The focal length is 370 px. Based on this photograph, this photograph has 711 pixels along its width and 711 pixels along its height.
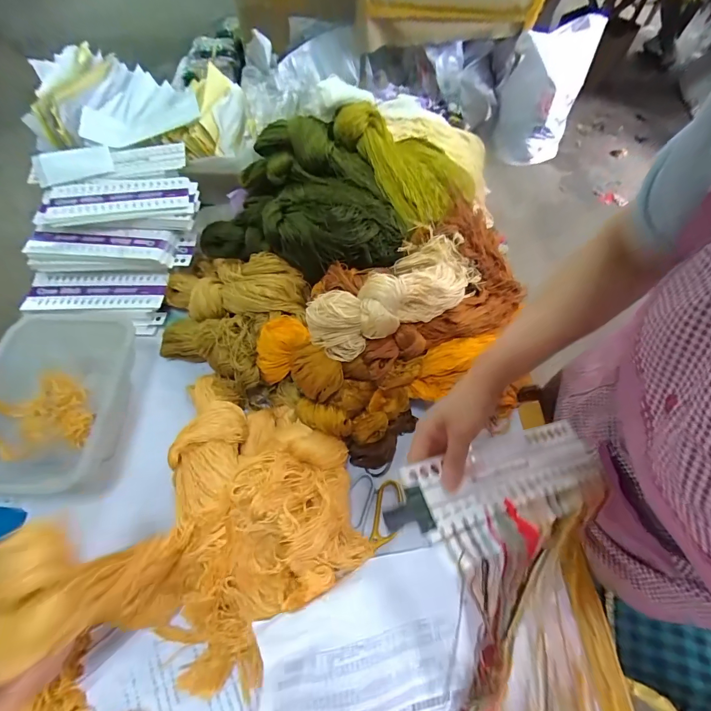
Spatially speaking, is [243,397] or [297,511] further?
[243,397]

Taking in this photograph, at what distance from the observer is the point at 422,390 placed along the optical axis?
604mm

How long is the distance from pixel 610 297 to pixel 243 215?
66.9 cm

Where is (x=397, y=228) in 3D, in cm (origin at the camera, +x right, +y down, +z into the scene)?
(7.4, -22.5, 64.8)

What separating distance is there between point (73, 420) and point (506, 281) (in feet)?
2.515

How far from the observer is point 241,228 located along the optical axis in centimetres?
74.3

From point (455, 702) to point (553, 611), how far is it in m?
0.176

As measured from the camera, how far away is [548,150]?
2291mm

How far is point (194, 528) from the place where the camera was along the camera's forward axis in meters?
0.488

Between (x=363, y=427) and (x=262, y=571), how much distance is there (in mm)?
244

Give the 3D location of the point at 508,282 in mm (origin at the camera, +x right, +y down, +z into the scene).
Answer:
(279, -134, 667)

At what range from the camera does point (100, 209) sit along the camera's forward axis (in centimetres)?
67.7

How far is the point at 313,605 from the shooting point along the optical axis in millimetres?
439

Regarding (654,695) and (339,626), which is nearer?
(339,626)

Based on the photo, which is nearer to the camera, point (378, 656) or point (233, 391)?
point (378, 656)

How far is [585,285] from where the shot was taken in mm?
374

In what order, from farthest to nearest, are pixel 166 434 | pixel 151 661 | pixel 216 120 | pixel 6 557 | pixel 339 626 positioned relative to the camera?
1. pixel 216 120
2. pixel 166 434
3. pixel 151 661
4. pixel 339 626
5. pixel 6 557

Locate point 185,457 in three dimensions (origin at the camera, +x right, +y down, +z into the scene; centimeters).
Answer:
(-24.8, 14.8, 53.5)

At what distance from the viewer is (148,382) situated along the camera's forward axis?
66.8 centimetres

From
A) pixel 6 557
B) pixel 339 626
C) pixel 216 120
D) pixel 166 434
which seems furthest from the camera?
pixel 216 120

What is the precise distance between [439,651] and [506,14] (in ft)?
9.157

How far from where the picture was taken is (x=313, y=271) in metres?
0.691

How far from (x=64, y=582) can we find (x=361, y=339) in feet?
1.267
